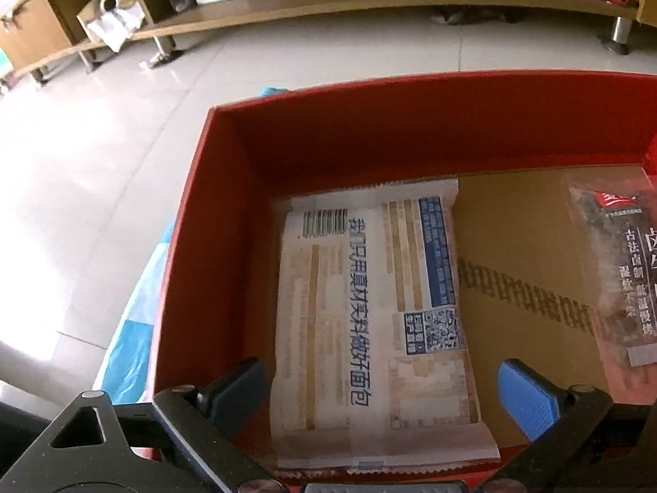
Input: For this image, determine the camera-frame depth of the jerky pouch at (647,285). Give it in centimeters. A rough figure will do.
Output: Maybe 19 cm.
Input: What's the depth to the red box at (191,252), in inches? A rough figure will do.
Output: About 6 in.
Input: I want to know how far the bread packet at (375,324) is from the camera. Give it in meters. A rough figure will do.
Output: About 0.18 m from the camera.
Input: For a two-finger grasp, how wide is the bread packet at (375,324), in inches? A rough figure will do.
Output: About 3 in.
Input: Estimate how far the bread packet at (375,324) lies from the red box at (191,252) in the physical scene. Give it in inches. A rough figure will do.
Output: Around 3 in, point to point.
